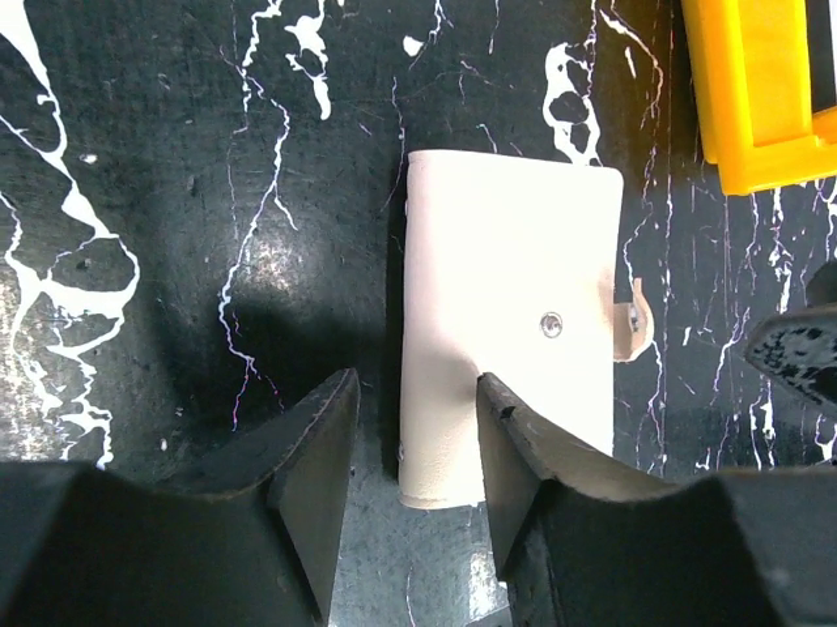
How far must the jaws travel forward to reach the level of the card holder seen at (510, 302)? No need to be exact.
Still 2cm.
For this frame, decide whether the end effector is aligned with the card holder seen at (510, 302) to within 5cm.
yes
